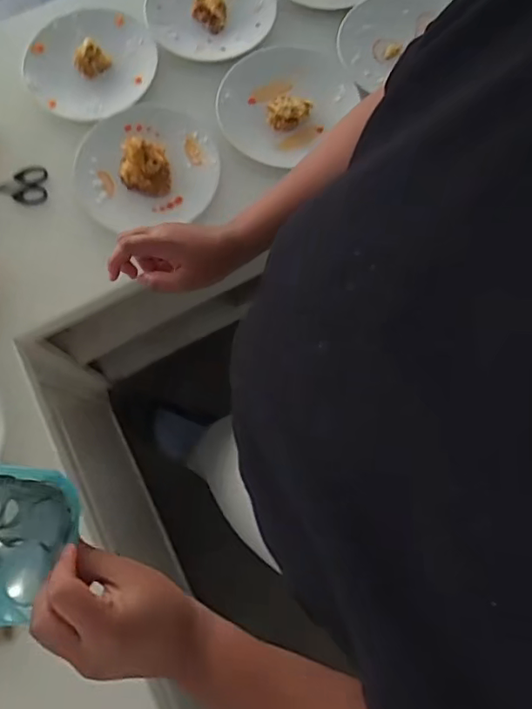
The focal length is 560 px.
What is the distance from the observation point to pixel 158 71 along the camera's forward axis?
2.530 feet

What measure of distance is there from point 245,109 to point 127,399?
89.4 cm

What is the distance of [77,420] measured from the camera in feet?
4.203

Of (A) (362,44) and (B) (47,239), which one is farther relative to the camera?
(A) (362,44)

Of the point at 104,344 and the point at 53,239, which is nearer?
the point at 53,239

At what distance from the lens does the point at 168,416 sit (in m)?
1.407

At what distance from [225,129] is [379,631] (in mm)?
653

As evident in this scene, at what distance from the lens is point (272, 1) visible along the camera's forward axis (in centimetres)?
78.8

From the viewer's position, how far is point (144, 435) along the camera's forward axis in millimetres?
1470

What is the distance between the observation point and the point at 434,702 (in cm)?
28.7

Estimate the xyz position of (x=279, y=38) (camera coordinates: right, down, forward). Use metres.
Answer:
(0.023, -0.480, 0.783)

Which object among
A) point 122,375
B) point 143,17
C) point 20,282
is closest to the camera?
point 20,282

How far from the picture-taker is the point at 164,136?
0.763 metres

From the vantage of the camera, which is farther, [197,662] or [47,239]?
[47,239]

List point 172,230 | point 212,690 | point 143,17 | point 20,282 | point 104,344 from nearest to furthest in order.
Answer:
point 212,690 → point 172,230 → point 20,282 → point 143,17 → point 104,344

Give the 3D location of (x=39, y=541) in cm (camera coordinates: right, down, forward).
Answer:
(-18.6, 14.7, 46.9)

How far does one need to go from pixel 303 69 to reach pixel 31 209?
0.452 meters

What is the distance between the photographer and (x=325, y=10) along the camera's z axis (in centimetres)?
80.7

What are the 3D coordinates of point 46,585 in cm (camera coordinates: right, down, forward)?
(-15.1, 15.1, 39.6)

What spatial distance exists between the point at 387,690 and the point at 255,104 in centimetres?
71.1

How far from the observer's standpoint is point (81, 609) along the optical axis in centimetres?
39.2

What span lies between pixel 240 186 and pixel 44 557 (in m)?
0.495

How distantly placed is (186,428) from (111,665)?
99.0 centimetres
